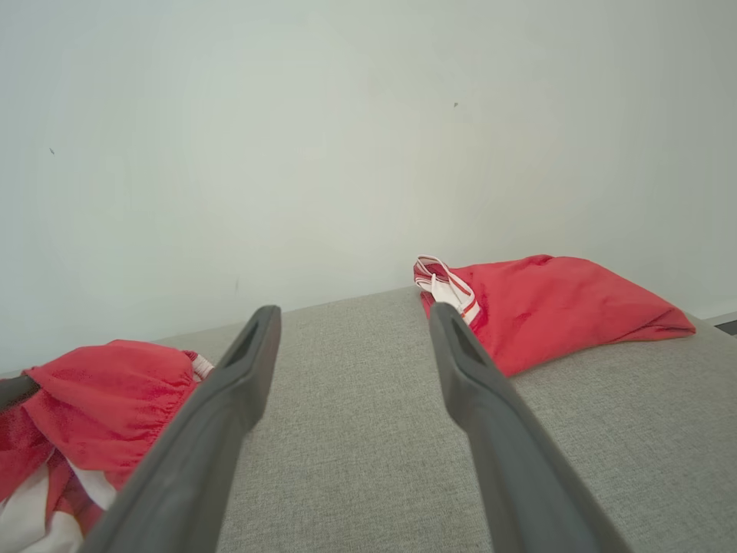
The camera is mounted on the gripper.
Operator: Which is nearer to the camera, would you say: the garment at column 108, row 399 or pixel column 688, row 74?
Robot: garment at column 108, row 399
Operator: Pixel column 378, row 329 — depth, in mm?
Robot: 370
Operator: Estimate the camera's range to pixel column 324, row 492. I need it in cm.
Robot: 21.1
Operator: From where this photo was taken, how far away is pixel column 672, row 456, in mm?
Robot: 202
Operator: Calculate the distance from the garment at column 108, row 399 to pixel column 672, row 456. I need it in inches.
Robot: 12.6
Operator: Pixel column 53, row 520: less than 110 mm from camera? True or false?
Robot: false
